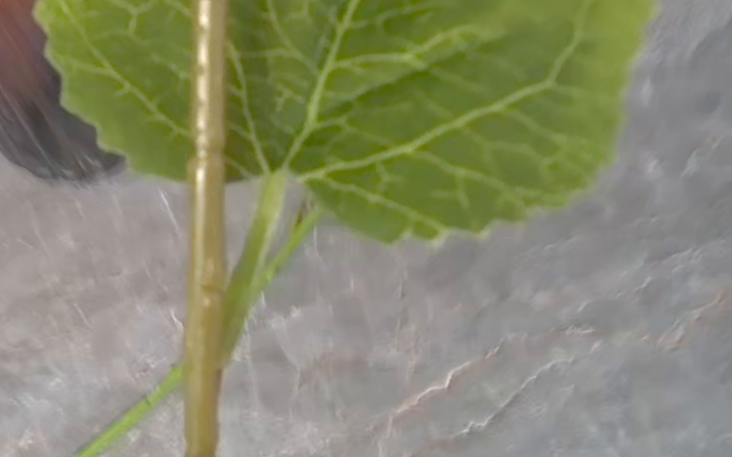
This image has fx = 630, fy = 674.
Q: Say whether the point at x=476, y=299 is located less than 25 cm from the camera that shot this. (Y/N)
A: N.
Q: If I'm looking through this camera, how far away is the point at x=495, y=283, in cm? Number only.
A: 34.5
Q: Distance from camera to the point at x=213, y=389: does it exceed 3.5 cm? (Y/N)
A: Y.
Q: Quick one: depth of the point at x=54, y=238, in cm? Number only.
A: 33.7
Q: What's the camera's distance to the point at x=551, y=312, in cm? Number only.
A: 34.2
